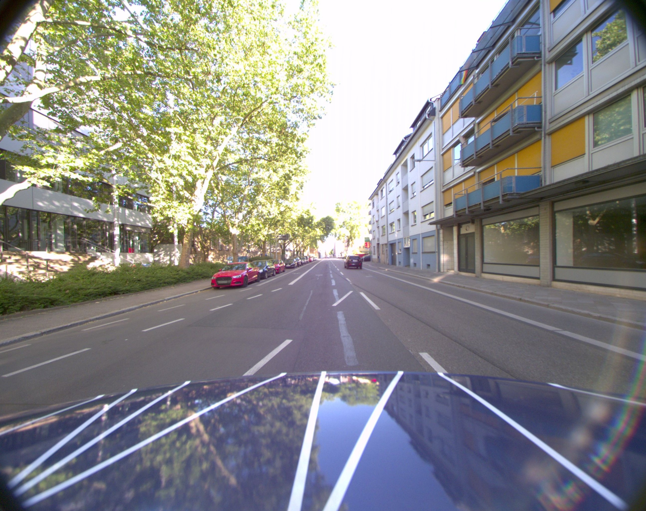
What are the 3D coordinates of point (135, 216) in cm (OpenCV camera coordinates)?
(-2125, -466, 2555)

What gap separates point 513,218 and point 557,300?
4869 mm

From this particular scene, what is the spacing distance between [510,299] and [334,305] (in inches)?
245

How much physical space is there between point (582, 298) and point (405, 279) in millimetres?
8658

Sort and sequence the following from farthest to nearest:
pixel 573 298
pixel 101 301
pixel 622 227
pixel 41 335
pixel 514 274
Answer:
pixel 622 227
pixel 514 274
pixel 101 301
pixel 573 298
pixel 41 335

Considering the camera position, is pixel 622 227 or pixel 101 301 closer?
pixel 101 301

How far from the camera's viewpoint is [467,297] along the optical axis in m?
8.98

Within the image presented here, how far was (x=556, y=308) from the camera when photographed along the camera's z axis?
664 centimetres

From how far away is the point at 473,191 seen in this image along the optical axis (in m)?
13.4

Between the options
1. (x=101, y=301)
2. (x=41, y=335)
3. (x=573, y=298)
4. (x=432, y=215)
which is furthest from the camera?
(x=432, y=215)

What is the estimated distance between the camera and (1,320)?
6.16 metres

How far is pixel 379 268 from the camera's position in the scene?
28.1 metres

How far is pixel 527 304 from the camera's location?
726 cm

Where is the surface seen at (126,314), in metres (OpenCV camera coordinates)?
(-6.56, 1.86, 7.53)

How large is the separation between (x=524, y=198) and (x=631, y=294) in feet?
13.8

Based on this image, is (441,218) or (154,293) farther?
(441,218)

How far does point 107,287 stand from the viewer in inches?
361

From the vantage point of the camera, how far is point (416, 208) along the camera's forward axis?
72.0 ft

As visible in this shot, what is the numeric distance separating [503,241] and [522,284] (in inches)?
141

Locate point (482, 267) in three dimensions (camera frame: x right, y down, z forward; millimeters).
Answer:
(8940, 561, 12848)

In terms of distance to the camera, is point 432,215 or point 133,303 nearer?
point 133,303

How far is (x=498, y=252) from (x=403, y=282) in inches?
213

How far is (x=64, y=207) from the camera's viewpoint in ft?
61.1
